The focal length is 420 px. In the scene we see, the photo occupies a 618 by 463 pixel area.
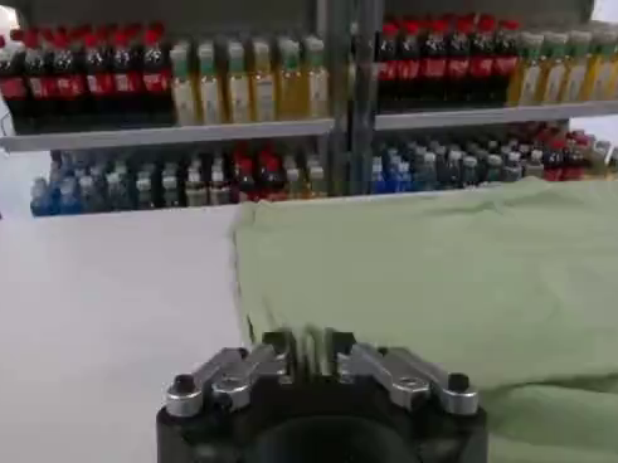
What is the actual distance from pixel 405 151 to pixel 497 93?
1.006 ft

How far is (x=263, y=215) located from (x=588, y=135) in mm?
1444

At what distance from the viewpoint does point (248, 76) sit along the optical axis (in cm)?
110.8

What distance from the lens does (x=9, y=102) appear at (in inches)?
39.97

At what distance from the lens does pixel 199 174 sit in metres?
1.214

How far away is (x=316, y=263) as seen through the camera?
0.376m

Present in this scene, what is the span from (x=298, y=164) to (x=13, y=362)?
43.81 inches

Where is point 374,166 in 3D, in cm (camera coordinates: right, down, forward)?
(19.6, -19.6, 127.8)

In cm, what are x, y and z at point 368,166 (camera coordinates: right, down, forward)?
(16.5, -18.4, 119.6)

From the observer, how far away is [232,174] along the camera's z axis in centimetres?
124.3

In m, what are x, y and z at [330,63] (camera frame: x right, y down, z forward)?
(0.055, -0.453, 1.128)

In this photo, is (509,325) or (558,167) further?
(558,167)

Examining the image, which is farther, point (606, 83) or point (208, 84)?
point (606, 83)

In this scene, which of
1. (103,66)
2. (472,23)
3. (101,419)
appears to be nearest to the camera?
(101,419)

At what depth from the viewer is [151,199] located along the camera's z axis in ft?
3.838

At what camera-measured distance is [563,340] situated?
0.291 m

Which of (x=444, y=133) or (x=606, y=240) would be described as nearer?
(x=606, y=240)

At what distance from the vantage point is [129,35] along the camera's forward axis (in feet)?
3.486

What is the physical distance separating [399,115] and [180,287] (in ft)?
3.230

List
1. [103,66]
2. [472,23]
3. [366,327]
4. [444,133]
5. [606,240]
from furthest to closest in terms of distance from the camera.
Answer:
1. [444,133]
2. [472,23]
3. [103,66]
4. [606,240]
5. [366,327]

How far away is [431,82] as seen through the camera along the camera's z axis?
3.941 ft

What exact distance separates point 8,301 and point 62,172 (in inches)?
41.57

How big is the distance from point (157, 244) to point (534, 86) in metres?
1.246
